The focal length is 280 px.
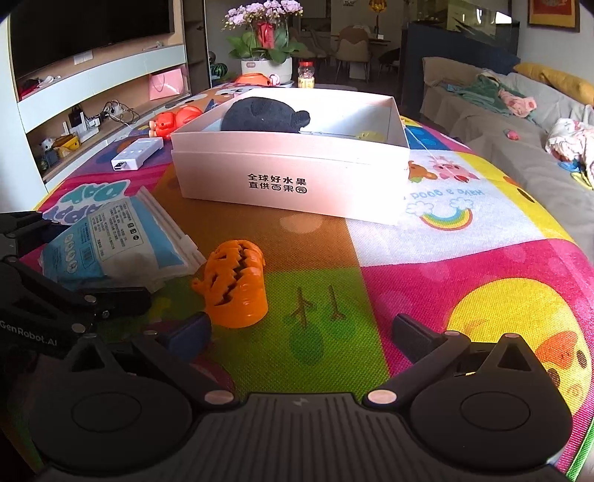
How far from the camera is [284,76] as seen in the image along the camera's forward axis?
113.8cm

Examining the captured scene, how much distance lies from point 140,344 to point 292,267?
121mm

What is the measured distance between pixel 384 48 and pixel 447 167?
13.405ft

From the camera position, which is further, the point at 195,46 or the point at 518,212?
the point at 195,46

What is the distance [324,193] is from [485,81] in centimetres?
161.8

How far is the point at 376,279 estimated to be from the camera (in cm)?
17.5

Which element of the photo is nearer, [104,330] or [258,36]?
[104,330]

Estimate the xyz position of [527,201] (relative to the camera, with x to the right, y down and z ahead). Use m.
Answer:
(0.263, -0.057, 0.238)

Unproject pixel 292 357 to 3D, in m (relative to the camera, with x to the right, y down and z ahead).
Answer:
(-0.005, 0.056, 0.136)

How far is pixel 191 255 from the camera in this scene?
166mm

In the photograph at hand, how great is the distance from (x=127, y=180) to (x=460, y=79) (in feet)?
6.609

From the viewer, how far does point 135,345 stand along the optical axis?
7.3 centimetres

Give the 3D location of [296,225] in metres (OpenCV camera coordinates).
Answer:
(-0.004, -0.019, 0.217)

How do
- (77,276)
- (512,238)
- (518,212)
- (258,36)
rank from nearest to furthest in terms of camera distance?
1. (77,276)
2. (512,238)
3. (518,212)
4. (258,36)

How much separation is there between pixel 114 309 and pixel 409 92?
2.268 m

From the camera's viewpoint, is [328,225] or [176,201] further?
[176,201]

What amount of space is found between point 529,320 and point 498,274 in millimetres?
45

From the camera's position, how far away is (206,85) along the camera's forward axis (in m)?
2.471

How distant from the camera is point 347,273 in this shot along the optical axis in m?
0.180

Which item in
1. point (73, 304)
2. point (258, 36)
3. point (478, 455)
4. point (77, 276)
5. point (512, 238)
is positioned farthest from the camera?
point (258, 36)

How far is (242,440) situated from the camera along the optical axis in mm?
42

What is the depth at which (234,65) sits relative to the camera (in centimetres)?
286.9

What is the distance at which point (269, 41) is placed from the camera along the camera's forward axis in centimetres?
101.7
